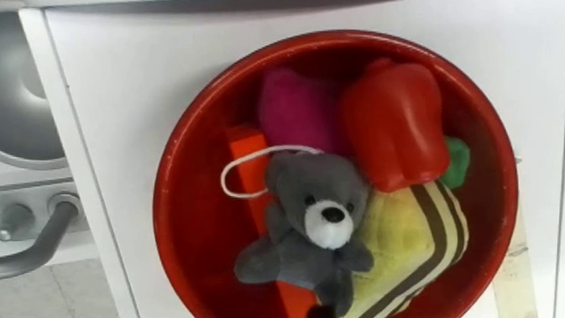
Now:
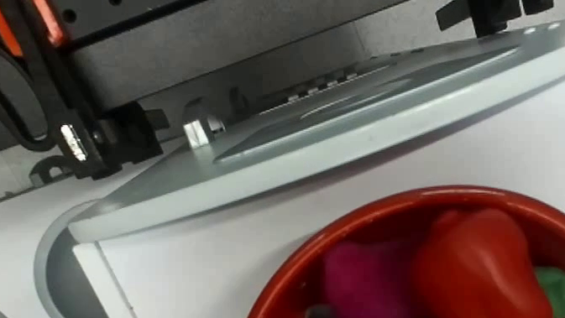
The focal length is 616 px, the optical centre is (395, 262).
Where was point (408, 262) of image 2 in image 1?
[337, 98]
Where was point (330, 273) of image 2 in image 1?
[266, 91]
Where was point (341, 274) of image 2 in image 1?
[276, 96]
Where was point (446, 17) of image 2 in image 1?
out of view
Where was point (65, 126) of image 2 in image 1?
out of view
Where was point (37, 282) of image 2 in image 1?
out of view
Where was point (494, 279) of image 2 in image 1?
[407, 123]
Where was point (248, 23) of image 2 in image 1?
out of view
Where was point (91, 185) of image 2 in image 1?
out of view
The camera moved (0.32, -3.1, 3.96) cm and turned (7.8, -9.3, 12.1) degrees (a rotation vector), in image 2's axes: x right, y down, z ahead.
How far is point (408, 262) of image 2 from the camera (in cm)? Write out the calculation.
Same point in image 1: (337, 98)
Lens distortion: small
With the camera's turn undone = (337, 98) rotated by (-7.8, 9.3, -12.1) degrees = (413, 190)
Parallax in y = 190 - 262 = -72 px
Pixels from centre = 190 - 262 = -72 px
Depth = (focal length × move down - pixels from centre × move ahead) / parallax = (616 × (-3.1) - (-72) × 3.96) / (-72) = (-1909.6 - (-285.12)) / (-72) = -1624.48 / (-72) = 22.6 cm
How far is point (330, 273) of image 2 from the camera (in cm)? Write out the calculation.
Same point in image 1: (266, 91)
Lens distortion: small
With the camera's turn undone = (266, 91) rotated by (-7.8, 9.3, -12.1) degrees = (347, 200)
Parallax in y = 200 - 273 = -73 px
Pixels from centre = 200 - 262 = -62 px
Depth = (focal length × move down - pixels from centre × move ahead) / parallax = (616 × (-3.1) - (-62) × 3.96) / (-73) = (-1909.6 - (-245.52)) / (-73) = -1664.08 / (-73) = 22.8 cm
